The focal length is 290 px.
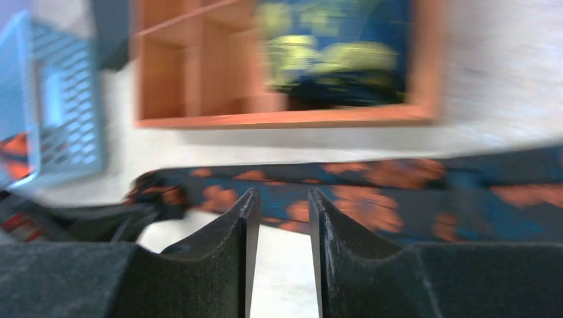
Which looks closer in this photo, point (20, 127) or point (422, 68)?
point (422, 68)

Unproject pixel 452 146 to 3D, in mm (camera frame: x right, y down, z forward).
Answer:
(100, -10, 173)

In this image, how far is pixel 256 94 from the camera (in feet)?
0.829

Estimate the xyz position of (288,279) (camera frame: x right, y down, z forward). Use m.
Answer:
(0.001, 0.097, 0.242)

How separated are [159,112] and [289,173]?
15.2cm

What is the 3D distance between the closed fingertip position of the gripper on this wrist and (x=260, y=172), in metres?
0.107

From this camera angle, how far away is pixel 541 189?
0.490 ft

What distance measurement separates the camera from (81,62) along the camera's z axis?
390mm

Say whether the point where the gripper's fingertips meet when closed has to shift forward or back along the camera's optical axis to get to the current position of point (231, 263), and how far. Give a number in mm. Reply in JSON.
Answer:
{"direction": "back", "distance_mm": 79}

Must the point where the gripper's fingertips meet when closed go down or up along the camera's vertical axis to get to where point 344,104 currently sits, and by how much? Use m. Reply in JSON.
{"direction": "up", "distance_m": 0.052}

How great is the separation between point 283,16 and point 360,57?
1.69 inches

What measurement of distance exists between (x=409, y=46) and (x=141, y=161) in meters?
0.338

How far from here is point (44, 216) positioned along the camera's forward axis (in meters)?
0.186

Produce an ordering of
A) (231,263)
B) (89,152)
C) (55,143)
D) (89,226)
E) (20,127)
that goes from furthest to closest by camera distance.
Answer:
1. (20,127)
2. (89,152)
3. (55,143)
4. (89,226)
5. (231,263)

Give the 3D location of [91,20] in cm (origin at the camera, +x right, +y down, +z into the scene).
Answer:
(-25.9, -19.1, 37.7)

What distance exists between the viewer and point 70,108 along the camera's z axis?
37.1 centimetres

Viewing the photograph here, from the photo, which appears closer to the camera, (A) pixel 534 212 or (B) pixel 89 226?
(A) pixel 534 212

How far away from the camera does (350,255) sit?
0.062 meters

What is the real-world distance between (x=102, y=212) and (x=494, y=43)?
0.299m

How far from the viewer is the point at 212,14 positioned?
0.227 meters

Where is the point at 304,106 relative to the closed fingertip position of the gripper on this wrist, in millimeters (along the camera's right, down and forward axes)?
(13, -52, 36)

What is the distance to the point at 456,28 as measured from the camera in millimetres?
170

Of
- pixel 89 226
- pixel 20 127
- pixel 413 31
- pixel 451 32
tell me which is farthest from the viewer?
pixel 20 127

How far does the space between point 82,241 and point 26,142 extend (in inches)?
13.72

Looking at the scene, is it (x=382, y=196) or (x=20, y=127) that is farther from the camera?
(x=20, y=127)

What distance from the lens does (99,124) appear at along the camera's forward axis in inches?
15.78

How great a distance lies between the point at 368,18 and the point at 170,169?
266 mm
